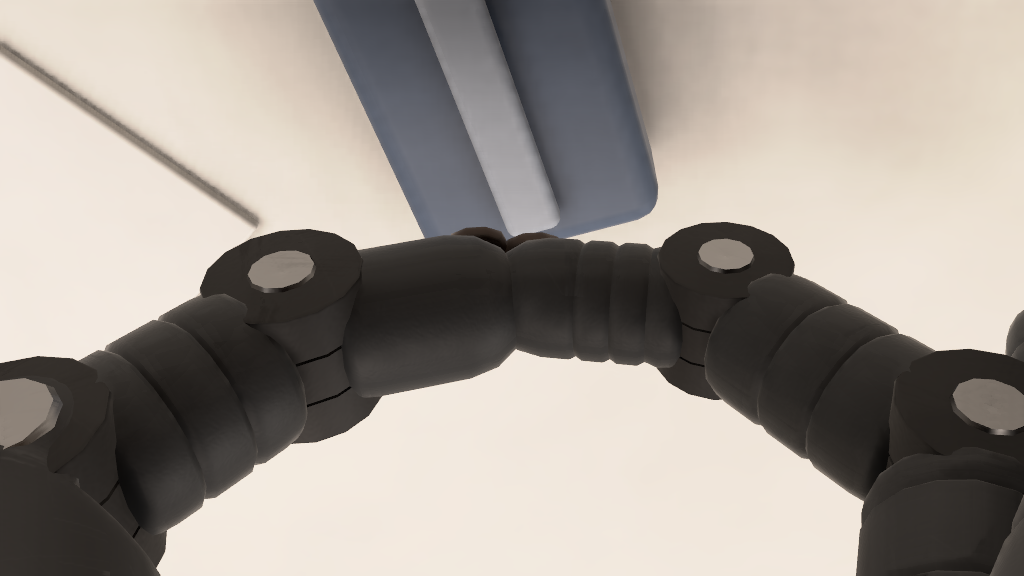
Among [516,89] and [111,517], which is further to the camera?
[516,89]

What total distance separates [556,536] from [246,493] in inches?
3.42

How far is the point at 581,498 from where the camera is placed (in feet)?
0.819

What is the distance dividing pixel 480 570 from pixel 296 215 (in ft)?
0.420

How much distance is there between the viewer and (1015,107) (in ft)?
0.582

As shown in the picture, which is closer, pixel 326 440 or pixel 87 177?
pixel 87 177

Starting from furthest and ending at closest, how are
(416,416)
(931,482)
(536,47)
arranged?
(416,416) > (536,47) > (931,482)

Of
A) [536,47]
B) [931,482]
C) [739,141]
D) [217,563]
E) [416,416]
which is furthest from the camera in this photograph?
[217,563]

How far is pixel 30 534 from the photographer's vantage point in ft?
0.258

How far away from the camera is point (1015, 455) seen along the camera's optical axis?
83 millimetres

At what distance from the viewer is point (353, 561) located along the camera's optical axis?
270 millimetres

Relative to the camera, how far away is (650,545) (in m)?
0.261

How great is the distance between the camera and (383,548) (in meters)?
0.265

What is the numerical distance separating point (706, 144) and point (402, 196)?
63 mm

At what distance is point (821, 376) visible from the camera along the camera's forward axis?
0.315 ft

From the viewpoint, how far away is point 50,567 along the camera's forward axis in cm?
7.6

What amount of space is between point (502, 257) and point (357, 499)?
157mm

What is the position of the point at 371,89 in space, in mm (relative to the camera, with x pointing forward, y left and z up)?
(154, 23, 33)

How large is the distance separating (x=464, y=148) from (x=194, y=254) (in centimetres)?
7.6

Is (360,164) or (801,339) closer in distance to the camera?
(801,339)

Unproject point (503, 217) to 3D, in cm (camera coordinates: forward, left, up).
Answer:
(16.3, 0.2, 1.2)

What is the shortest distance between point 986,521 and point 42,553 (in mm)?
79

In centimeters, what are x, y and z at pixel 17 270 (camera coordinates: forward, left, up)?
(20.5, 11.0, 0.4)
